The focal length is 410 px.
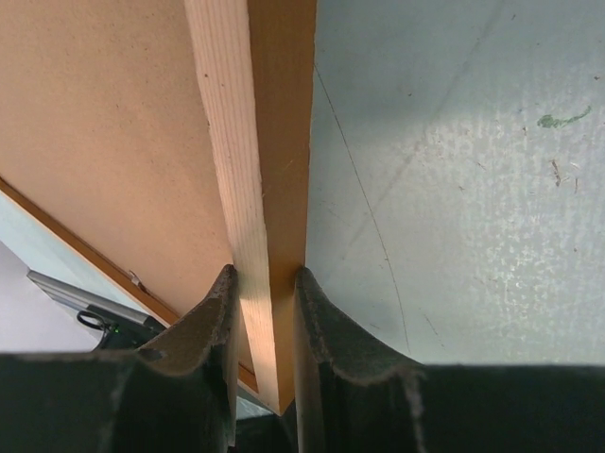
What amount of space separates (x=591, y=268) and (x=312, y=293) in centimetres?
10.3

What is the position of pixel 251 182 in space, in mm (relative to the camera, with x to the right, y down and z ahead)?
(-13, -11, 101)

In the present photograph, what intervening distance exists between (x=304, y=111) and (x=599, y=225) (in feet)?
0.336

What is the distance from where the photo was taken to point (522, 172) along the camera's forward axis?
0.134 meters

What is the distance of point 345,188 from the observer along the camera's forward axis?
17.5cm

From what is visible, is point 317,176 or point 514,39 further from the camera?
point 317,176

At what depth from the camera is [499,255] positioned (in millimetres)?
162

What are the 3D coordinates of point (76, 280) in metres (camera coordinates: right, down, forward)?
(-0.322, 0.077, 0.555)

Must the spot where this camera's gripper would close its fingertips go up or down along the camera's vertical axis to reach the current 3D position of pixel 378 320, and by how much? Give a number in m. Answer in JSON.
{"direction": "down", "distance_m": 0.038}

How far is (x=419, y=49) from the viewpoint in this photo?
120 millimetres

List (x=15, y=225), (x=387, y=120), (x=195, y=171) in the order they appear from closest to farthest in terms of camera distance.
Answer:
(x=387, y=120)
(x=195, y=171)
(x=15, y=225)

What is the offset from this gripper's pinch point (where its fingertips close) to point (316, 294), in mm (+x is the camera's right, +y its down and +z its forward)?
(16, 2, -37)

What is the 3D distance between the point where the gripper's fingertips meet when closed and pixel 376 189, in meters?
0.056

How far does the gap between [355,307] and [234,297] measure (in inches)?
5.73

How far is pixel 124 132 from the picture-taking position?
0.180 m

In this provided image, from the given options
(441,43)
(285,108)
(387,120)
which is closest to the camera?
(285,108)

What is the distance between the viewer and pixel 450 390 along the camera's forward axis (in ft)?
0.107

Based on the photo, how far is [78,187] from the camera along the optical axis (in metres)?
0.263

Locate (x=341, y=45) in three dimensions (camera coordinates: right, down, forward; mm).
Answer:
(12, -57, 129)

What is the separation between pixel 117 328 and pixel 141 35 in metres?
0.531

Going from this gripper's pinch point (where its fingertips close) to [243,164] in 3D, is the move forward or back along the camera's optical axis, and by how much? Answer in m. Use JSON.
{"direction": "back", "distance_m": 0.051}

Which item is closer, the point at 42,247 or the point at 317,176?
the point at 317,176

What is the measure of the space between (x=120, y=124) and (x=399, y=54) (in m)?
0.123

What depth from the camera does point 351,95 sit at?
5.57 inches

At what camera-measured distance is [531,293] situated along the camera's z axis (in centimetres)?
16.9

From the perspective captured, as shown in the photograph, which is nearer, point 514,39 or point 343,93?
point 514,39

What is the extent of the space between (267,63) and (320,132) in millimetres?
78
